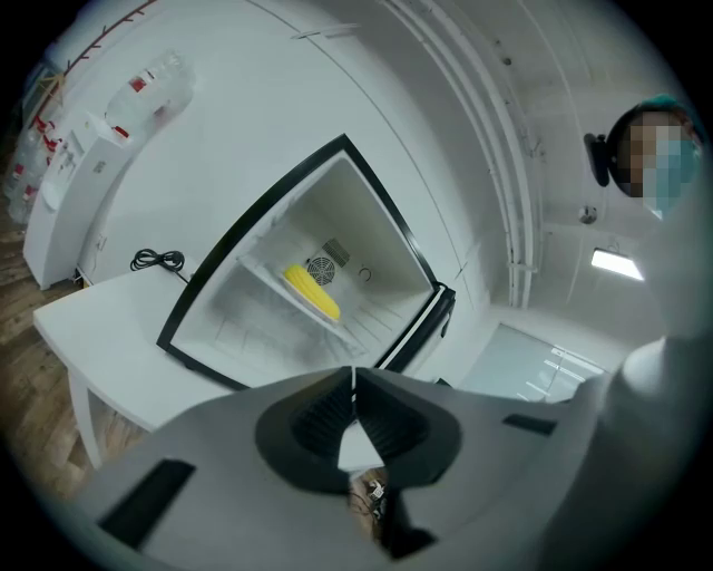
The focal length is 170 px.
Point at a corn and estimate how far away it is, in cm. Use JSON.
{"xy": [312, 293], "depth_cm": 33.7}
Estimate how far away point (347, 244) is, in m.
0.481
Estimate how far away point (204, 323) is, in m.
0.250
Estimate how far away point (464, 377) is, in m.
2.015
